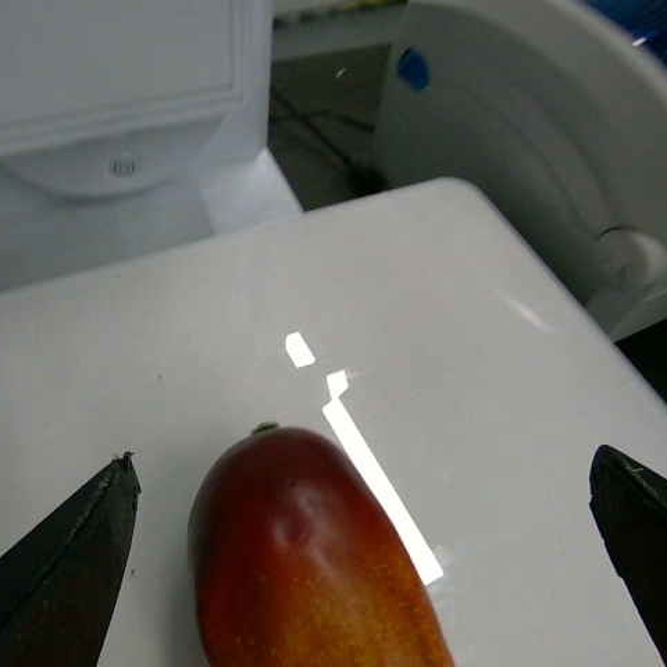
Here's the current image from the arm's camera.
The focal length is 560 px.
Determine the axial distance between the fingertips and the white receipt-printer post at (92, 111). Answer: That'd be 0.196 m.
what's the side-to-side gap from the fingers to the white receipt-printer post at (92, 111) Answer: It's 0.107 m to the left.
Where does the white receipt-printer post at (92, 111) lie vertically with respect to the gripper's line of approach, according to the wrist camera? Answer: Should be 0.034 m up.
